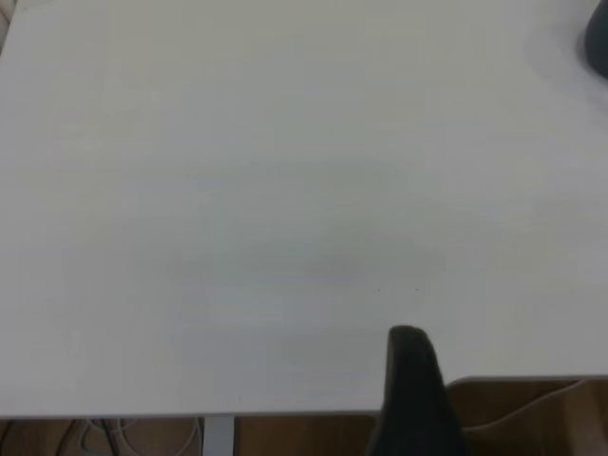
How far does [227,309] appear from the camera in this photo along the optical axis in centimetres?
49.0

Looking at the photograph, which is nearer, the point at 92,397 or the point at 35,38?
the point at 92,397

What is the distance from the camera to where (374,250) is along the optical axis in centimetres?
50.9

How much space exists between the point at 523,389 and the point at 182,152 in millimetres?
969

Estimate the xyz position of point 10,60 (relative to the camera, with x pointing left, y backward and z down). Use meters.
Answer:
(0.312, -0.613, -0.183)

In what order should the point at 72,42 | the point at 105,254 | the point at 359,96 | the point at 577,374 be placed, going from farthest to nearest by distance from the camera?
the point at 72,42
the point at 359,96
the point at 105,254
the point at 577,374

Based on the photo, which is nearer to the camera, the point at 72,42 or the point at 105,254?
the point at 105,254

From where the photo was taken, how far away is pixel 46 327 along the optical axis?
48.8cm

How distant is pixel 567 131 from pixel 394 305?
0.243 m

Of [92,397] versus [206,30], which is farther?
[206,30]

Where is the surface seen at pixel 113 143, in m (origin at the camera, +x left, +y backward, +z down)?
(0.190, -0.564, -0.088)

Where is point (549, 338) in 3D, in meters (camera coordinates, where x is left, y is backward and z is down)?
(-0.192, -0.472, 0.083)

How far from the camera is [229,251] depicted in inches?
20.18

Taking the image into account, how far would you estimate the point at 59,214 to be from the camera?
1.748 feet

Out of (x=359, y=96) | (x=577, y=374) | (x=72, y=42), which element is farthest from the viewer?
(x=72, y=42)

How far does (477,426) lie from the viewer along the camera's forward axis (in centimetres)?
120.3

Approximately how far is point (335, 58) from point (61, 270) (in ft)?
1.101

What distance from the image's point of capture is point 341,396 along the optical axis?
457mm

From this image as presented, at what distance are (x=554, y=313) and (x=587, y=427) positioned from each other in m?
0.869

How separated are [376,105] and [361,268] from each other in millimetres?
174

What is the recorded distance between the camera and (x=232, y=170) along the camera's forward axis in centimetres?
54.8

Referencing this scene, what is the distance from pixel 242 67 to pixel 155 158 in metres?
0.133

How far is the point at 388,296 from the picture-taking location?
0.490 meters
